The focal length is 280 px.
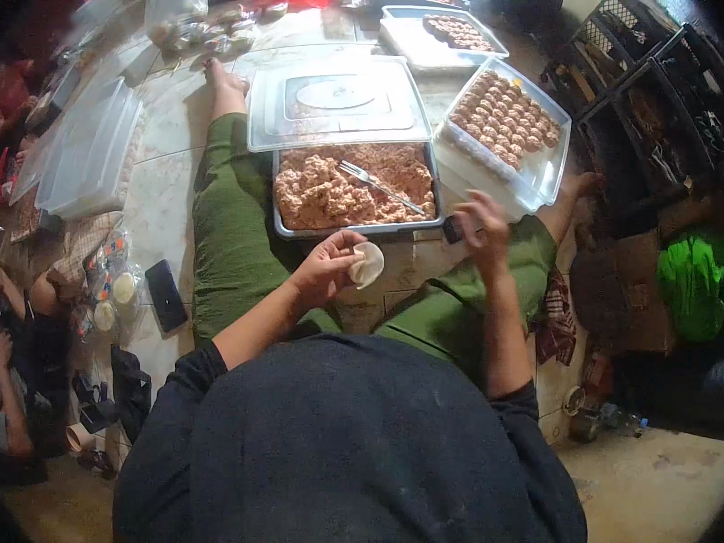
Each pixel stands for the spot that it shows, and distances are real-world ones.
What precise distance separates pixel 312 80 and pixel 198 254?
0.42m

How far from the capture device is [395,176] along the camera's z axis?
1.701 feet

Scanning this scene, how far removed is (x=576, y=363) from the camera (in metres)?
0.59

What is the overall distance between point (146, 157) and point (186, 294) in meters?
0.42

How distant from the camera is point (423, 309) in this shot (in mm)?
493

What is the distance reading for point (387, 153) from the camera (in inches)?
20.50

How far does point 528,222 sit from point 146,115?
3.696 feet

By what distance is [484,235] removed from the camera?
1.263 ft

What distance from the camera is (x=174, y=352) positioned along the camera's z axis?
517 millimetres

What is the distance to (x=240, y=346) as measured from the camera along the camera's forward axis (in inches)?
12.92

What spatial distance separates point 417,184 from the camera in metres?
0.50

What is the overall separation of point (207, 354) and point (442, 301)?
39.4 cm

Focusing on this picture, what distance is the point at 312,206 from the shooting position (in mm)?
443

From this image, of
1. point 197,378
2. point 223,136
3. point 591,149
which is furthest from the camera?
point 591,149

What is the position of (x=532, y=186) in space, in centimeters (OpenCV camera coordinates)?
(35.8, -17.9, 48.6)

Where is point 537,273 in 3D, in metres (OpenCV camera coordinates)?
(0.345, 0.004, 0.470)

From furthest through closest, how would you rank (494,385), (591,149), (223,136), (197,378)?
(591,149) > (223,136) > (494,385) > (197,378)

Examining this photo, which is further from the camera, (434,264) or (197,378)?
(434,264)

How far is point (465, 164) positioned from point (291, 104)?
37.7 centimetres

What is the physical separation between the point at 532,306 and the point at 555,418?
1.523ft

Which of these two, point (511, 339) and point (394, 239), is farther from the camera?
point (394, 239)

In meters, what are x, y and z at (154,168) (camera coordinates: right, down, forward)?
(-0.555, -0.276, 0.551)

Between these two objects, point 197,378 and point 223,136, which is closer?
point 197,378
